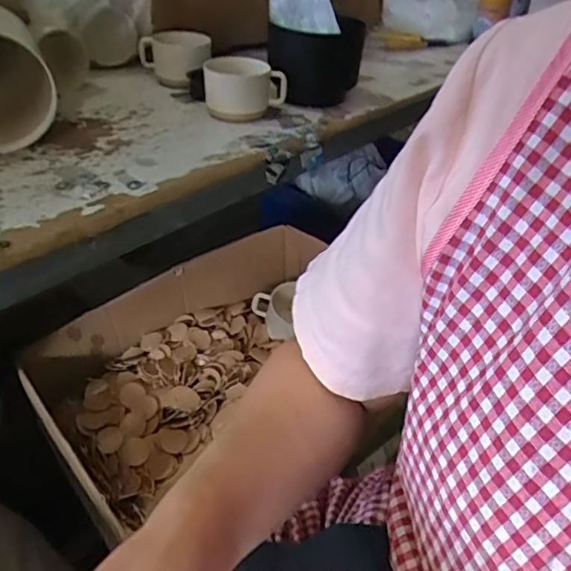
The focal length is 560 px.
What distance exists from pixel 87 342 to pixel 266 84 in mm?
444

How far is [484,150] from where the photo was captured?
0.245 meters

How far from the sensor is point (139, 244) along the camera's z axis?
60.1 cm

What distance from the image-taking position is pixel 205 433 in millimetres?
667

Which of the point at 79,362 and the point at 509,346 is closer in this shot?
the point at 509,346

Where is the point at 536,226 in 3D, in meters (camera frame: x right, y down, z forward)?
(0.102, -0.024, 0.228)

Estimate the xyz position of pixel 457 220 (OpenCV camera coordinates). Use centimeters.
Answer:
(7.7, -2.9, 25.3)

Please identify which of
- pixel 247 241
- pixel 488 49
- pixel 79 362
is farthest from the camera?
pixel 247 241

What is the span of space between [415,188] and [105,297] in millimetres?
500

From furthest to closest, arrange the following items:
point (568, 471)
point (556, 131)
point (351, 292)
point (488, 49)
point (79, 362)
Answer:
point (79, 362) → point (351, 292) → point (488, 49) → point (556, 131) → point (568, 471)

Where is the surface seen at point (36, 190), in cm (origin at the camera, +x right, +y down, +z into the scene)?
(-26.3, -10.0, 59.3)

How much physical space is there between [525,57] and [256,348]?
0.596m

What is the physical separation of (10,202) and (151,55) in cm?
44.3

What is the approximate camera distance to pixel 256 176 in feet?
2.288

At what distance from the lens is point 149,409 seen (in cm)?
68.0

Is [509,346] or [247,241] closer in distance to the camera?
[509,346]

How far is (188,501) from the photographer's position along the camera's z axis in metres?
0.246

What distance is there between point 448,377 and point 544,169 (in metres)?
0.098

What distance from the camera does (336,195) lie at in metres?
1.622

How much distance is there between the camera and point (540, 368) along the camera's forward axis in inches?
8.20

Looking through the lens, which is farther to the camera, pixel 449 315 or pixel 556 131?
pixel 449 315

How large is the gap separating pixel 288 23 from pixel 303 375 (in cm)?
62.8

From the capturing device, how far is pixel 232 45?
99.0 centimetres
